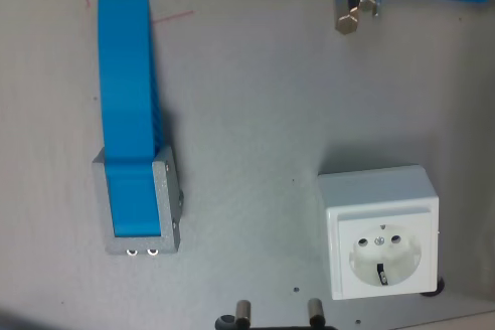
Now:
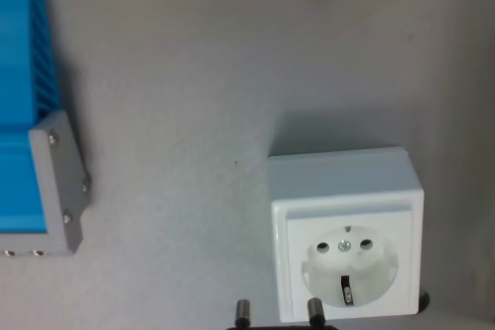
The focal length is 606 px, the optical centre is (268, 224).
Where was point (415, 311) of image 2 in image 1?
[434, 289]
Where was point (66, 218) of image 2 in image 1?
[174, 225]
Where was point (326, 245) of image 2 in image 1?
[365, 241]
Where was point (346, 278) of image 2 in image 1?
[381, 265]
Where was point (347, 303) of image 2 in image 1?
[383, 283]
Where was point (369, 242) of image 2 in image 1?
[398, 238]
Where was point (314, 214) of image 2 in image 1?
[357, 217]
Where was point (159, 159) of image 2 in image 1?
[235, 179]
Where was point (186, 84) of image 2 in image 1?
[257, 123]
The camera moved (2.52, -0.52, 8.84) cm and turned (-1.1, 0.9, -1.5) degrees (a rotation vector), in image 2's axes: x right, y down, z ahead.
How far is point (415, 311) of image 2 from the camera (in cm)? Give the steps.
Same point in image 1: (434, 289)
Lens distortion: small
Corrected for the turn = (434, 289) rotated by (1.1, -0.9, 1.5) degrees = (422, 281)
Parallax in y = 281 − 311 = -30 px
Pixels from centre = 281 − 224 = 57 px
Depth = (focal length × move down − pixels from centre × move ahead) / parallax = (606 × (-0.52) − 57 × 8.84) / (-30) = (-315.12 − 503.88) / (-30) = -819 / (-30) = 27.3 cm
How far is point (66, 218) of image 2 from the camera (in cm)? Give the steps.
Same point in image 1: (174, 225)
Lens distortion: small
Corrected for the turn = (174, 225) rotated by (1.1, -0.9, 1.5) degrees = (164, 211)
Parallax in x = 164 − 66 = 98 px
Pixels from centre = 164 − 268 = -104 px
Depth = (focal length × move right − pixels from centre × move ahead) / parallax = (606 × 2.52 − (-104) × 8.84) / 98 = (1527.12 − (-919.36)) / 98 = 2446.48 / 98 = 25.0 cm
